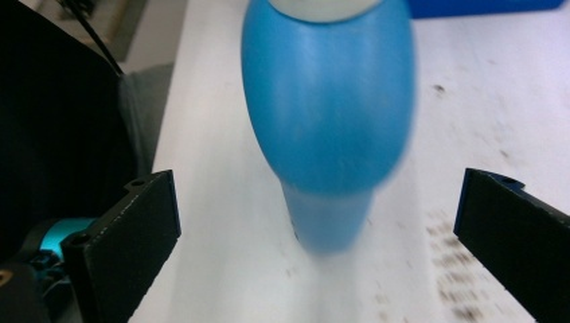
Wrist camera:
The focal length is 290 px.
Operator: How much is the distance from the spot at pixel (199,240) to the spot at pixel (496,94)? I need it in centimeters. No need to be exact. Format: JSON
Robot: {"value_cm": 28}
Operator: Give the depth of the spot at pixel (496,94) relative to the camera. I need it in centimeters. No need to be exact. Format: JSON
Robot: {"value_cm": 25}
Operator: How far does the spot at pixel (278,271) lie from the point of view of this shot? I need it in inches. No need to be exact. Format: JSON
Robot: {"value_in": 8}
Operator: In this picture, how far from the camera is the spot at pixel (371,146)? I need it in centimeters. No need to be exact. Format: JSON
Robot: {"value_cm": 8}
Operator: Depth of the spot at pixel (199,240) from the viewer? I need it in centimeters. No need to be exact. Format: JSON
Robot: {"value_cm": 23}
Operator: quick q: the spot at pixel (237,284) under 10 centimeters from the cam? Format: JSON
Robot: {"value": false}
